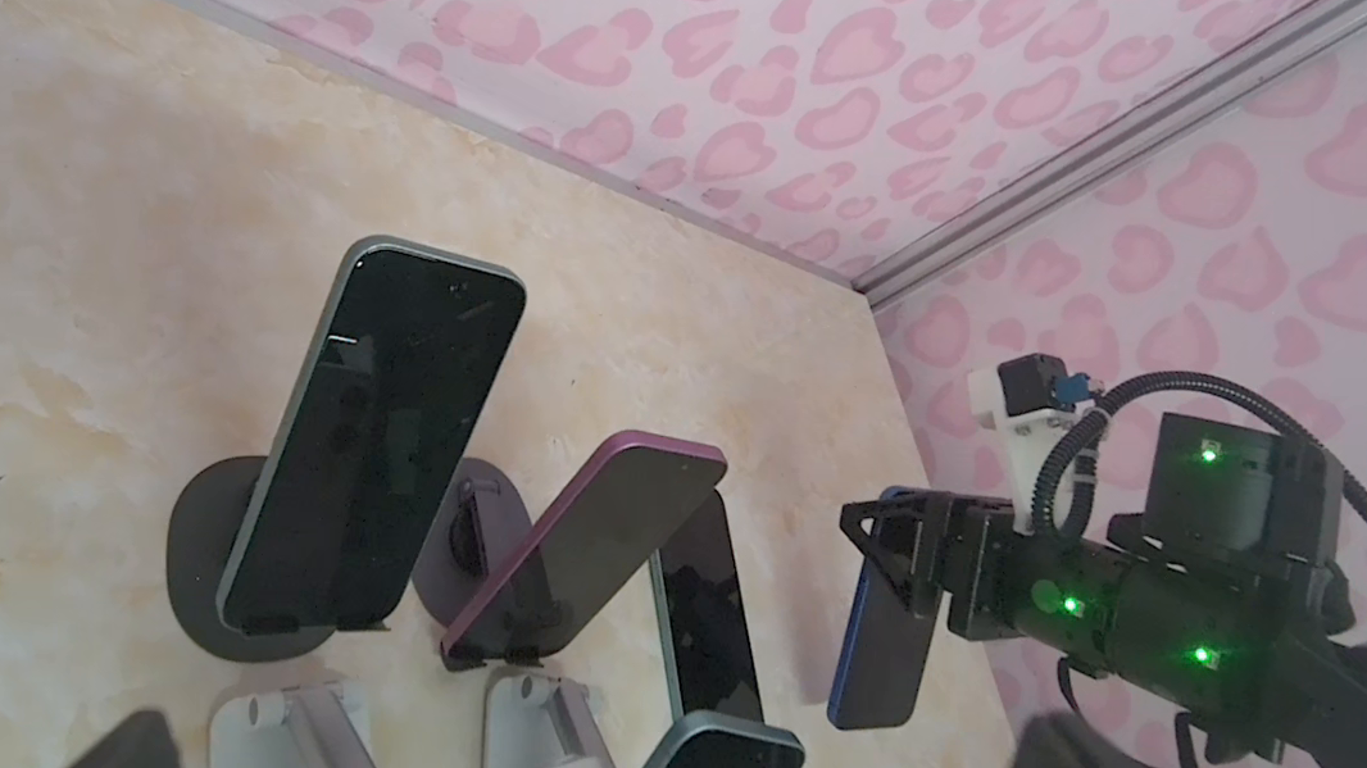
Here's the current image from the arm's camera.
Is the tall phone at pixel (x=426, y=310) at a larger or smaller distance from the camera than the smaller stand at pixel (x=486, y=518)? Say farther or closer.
closer

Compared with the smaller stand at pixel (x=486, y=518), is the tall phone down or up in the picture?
up

